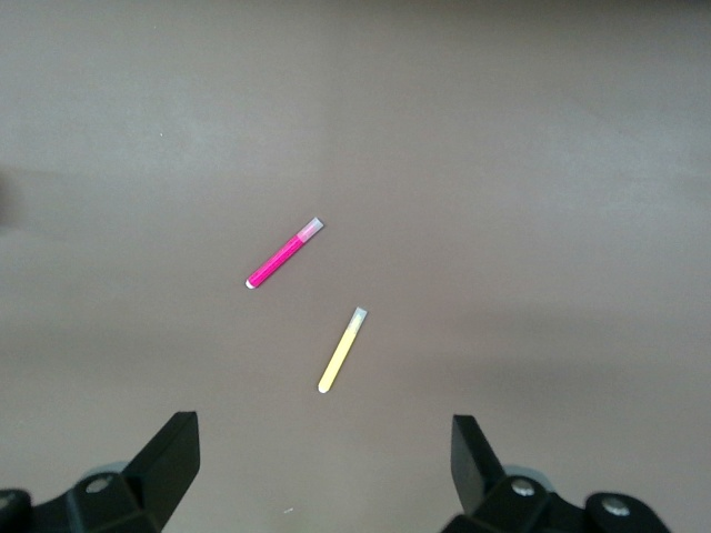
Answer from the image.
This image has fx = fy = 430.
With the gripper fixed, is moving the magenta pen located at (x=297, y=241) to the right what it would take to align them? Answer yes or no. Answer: yes
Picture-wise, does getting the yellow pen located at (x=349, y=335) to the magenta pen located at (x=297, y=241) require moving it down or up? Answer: up
